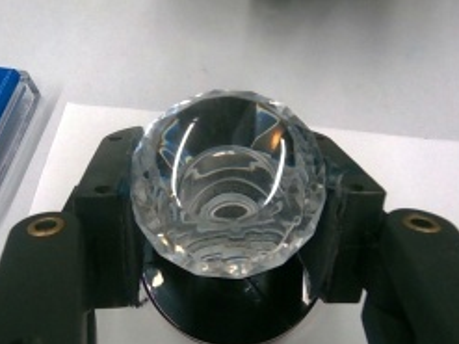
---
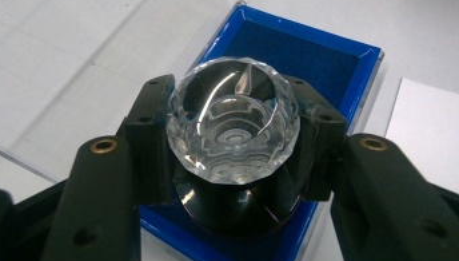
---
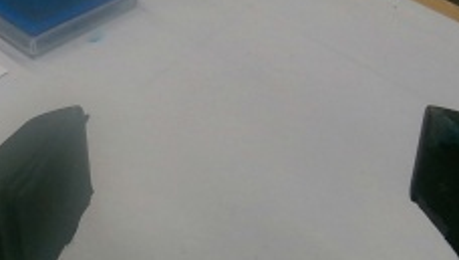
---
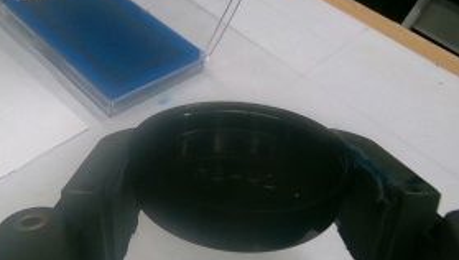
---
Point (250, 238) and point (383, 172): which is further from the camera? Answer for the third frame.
Point (383, 172)

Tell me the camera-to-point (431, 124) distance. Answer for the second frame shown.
152 mm

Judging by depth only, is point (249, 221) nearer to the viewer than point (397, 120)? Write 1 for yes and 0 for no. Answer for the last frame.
1

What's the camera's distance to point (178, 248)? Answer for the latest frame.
173 mm

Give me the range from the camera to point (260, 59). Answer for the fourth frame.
308 mm

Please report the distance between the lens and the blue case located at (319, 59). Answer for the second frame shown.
155 mm

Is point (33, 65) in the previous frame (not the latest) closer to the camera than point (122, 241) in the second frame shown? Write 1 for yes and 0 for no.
0

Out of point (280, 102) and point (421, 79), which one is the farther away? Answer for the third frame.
Point (421, 79)

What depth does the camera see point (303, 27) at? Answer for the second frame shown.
162 mm

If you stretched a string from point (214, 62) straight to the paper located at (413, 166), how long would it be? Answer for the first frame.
83 mm

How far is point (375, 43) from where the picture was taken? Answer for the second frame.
175 mm

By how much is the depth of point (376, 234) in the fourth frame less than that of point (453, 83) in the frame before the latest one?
244 mm

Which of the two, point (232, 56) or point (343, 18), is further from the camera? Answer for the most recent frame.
Point (343, 18)

